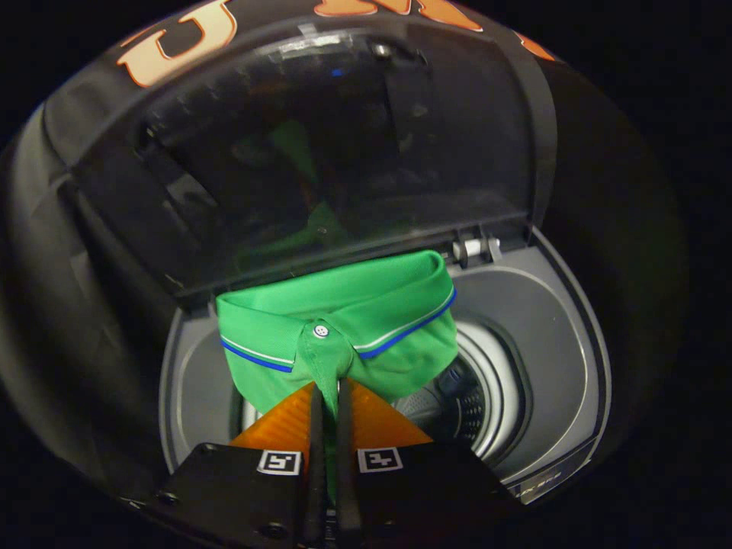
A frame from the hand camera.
Relative to the camera, point (x=395, y=100) sits at a depth of 29.8 centimetres.
Between point (x=264, y=445) and point (x=146, y=303), the one closer to the camera is point (x=264, y=445).
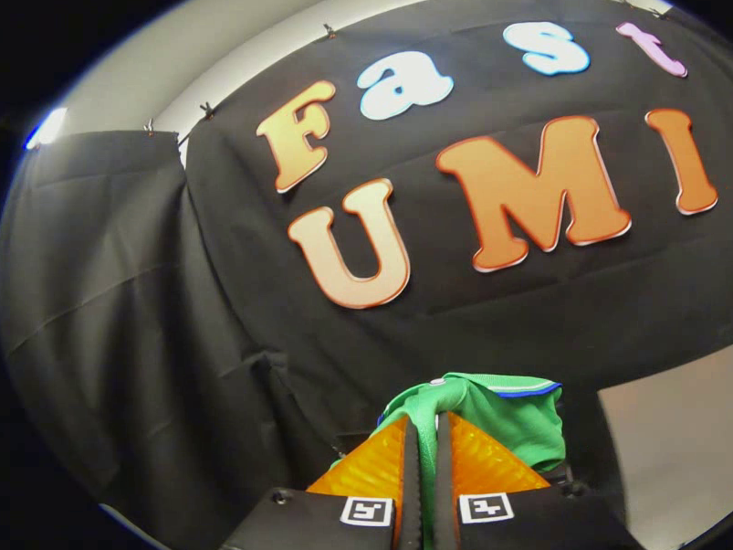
Relative to the camera, the black cloth wall located at (x=200, y=321) sits at a depth of 77.6 centimetres.
Between point (x=316, y=132) and point (x=562, y=375), the one closer to the camera is point (x=562, y=375).
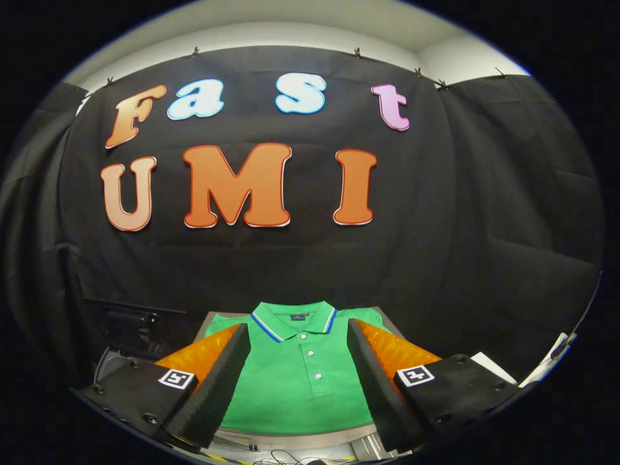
Relative to the camera, point (x=128, y=290) sits at a depth of 62.7 centimetres.
Between the folded green polo shirt located at (x=300, y=380) and point (x=188, y=150), the one closer to the camera is the folded green polo shirt located at (x=300, y=380).
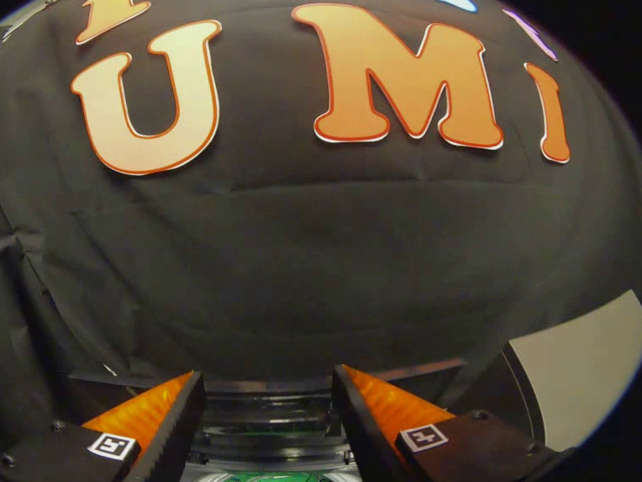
Relative to the camera, point (x=405, y=437) sits at a depth of 6.3 centimetres.
Between point (x=439, y=254) and point (x=159, y=363), the one closer to the camera is point (x=439, y=254).
